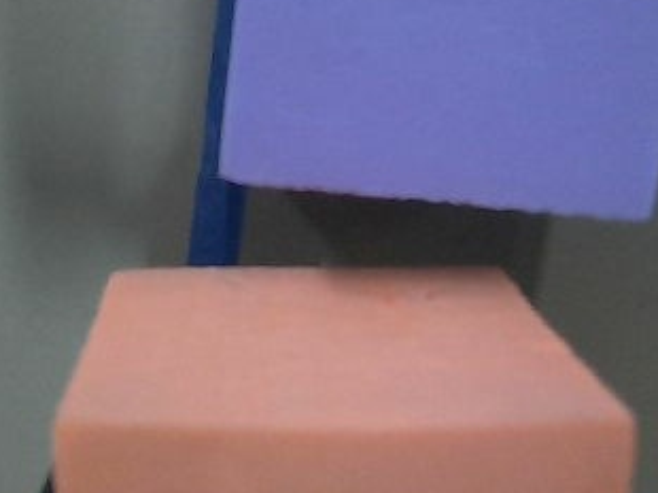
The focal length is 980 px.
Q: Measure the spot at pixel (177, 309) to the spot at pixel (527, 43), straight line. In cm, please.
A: approx. 5.8 cm
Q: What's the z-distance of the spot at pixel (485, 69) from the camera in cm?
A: approx. 12.2 cm
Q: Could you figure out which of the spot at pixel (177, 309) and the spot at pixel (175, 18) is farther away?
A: the spot at pixel (175, 18)
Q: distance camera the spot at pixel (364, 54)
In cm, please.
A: approx. 12.1 cm
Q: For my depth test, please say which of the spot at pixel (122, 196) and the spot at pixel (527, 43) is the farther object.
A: the spot at pixel (122, 196)
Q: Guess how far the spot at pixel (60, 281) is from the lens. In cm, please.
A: approx. 18.8 cm
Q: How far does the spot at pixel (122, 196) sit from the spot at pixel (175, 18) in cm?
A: approx. 3.5 cm
